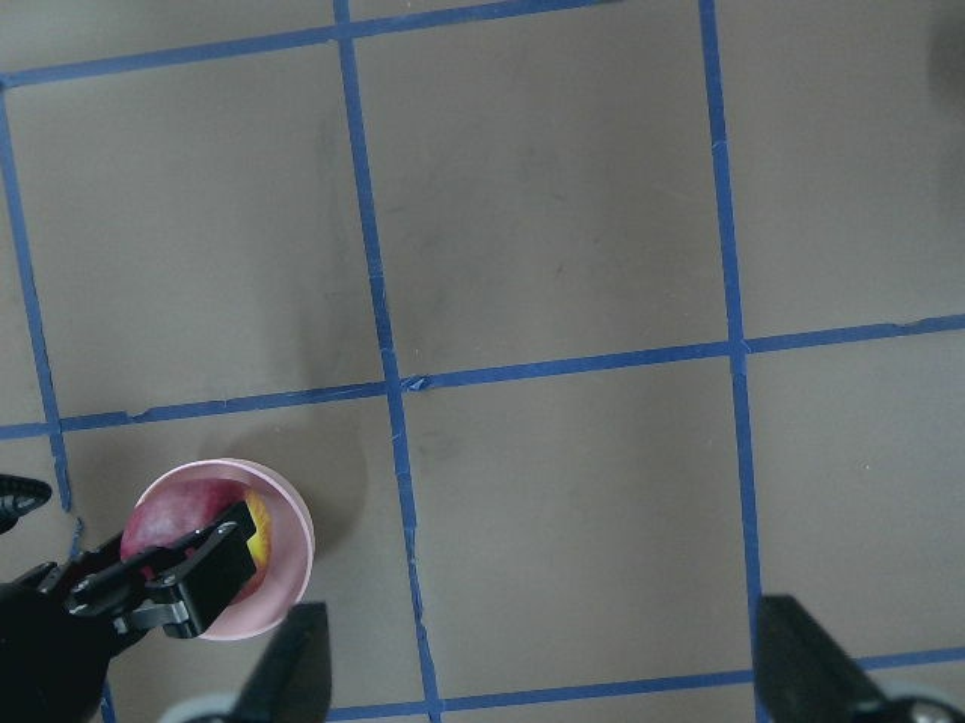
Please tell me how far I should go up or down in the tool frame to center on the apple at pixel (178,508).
down by 5.6 centimetres
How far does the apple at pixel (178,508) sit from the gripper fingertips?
approx. 32.7 centimetres
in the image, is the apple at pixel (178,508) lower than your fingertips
no
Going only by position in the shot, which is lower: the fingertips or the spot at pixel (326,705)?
the spot at pixel (326,705)
